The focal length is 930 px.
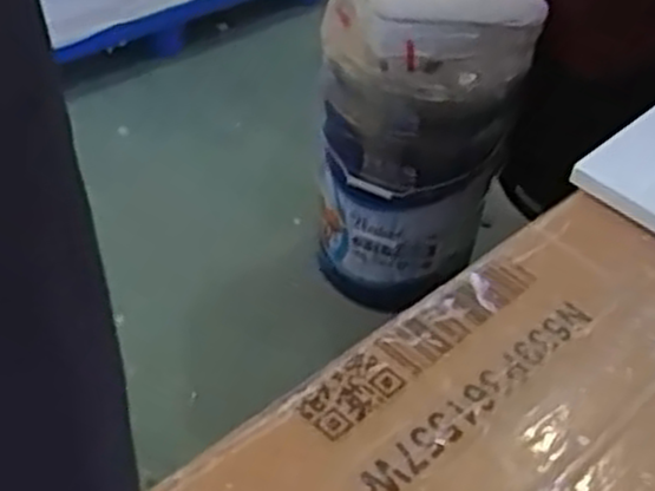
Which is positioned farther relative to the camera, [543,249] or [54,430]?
[543,249]

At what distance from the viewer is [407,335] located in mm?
467

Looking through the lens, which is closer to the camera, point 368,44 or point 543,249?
point 543,249

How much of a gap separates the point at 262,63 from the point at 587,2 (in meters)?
0.776

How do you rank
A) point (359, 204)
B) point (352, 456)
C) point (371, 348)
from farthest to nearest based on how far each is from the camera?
point (359, 204) > point (371, 348) > point (352, 456)

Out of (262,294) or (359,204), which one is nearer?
(359,204)

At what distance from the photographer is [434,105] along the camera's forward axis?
117.7 cm

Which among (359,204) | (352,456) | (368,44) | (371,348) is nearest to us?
(352,456)

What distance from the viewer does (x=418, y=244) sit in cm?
134.0

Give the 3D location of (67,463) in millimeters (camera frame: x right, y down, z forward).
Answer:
(-52, 44, 189)

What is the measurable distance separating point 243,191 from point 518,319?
136.7 cm

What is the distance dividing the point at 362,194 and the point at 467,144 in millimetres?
168

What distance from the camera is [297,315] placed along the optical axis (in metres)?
1.710

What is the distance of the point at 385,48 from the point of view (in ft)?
3.719

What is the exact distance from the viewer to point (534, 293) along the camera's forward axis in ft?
1.604

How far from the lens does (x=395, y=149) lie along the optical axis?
132.5 cm

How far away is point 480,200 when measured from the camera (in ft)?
4.457

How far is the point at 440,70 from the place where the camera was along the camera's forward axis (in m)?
1.144

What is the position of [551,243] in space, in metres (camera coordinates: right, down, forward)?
(0.125, -0.001, 0.515)

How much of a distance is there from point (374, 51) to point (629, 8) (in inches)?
12.95

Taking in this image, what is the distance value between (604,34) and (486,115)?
19.0 centimetres

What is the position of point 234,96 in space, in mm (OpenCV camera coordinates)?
(-182, -292, 1827)

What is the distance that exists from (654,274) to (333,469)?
0.701ft
